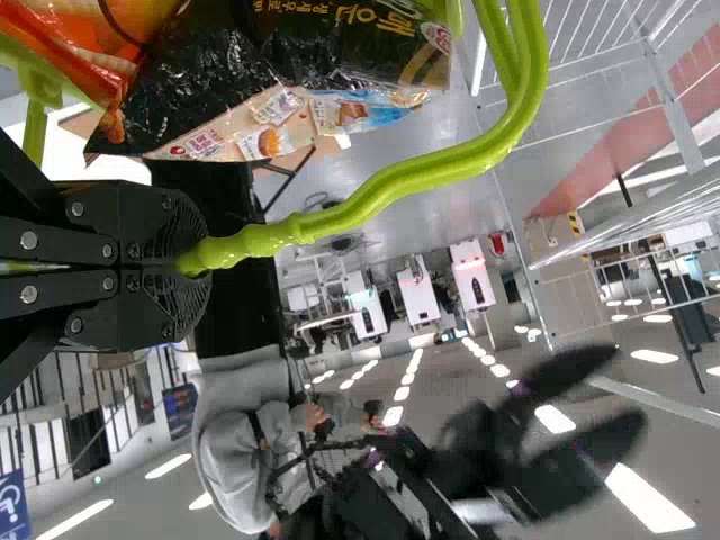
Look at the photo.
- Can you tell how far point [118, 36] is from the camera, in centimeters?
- 21.9 cm
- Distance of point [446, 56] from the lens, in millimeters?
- 186 mm
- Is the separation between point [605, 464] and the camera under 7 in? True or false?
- false
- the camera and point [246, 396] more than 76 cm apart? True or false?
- true
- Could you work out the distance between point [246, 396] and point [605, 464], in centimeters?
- 133.4 cm
